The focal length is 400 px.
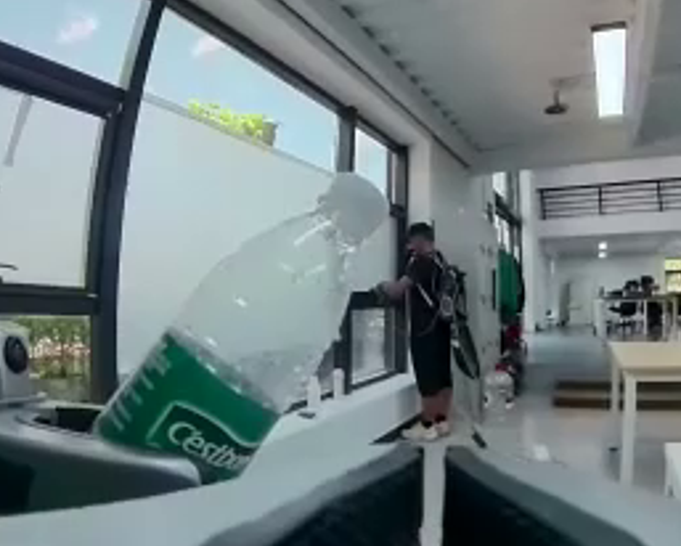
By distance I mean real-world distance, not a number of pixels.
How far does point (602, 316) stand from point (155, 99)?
5.544 meters

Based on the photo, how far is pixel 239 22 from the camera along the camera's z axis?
2038mm

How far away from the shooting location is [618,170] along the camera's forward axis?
4.402m

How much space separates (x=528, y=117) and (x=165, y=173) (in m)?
3.310

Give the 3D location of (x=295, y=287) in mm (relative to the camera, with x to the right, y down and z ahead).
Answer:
(-17, 6, 157)

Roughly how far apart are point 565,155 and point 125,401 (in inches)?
181.49

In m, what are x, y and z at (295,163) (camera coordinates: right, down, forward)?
(-0.315, -0.731, 2.662)

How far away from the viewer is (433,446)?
2.722m

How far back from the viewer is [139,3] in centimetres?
167.9

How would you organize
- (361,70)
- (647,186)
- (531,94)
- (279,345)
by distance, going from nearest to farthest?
(279,345)
(361,70)
(531,94)
(647,186)

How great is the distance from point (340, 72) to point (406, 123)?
0.929m

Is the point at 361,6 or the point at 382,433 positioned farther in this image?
the point at 382,433

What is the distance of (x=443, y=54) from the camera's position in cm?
264.7

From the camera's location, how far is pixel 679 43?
191.0cm

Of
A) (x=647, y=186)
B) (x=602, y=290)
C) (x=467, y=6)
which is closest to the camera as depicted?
(x=467, y=6)

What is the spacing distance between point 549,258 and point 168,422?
5860mm

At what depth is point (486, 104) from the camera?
3334 millimetres

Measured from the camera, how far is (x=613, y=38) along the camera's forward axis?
1.631 metres

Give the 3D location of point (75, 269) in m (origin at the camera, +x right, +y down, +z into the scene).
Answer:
(-1.084, -0.007, 1.560)

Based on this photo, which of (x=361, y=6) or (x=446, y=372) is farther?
(x=446, y=372)

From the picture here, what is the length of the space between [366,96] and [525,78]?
4.376 ft

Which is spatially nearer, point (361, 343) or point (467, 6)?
point (467, 6)

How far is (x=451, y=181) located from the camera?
398.6cm
